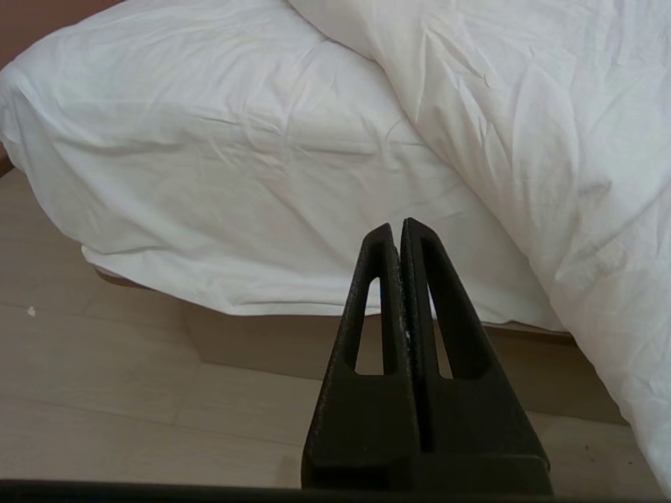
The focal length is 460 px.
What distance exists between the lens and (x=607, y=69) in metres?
0.37

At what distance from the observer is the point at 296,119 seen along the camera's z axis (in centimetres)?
47.6

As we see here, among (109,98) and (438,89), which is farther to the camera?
(109,98)

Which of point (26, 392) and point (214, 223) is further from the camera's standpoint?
point (26, 392)

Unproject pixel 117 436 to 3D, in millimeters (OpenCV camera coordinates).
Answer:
(-367, 313, 781)

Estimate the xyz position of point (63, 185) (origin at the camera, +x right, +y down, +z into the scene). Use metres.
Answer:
(-0.340, -0.082, 0.587)

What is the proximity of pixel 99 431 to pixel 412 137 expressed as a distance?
71.9 centimetres

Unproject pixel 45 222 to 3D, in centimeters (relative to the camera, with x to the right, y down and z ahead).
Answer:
(-75.6, -7.5, 122.1)

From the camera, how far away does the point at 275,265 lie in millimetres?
594

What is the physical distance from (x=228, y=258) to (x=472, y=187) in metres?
0.33

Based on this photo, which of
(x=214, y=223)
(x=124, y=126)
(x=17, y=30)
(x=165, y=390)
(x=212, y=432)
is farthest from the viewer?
(x=17, y=30)

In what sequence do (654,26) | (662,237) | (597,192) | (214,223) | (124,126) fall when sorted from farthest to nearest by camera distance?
(214,223) > (124,126) > (654,26) > (597,192) > (662,237)

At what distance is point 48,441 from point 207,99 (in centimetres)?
65.6

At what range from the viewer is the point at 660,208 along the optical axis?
319 mm

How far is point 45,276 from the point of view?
1.07 metres

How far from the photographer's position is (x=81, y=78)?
0.54 metres

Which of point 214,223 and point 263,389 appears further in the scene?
point 263,389

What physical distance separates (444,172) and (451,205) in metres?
0.04

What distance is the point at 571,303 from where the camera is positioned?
14.89 inches

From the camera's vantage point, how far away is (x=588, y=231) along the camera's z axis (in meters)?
0.35

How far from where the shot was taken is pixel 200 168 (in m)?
0.53

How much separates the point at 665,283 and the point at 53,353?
100.7 cm

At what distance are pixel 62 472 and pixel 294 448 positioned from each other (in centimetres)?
36.8
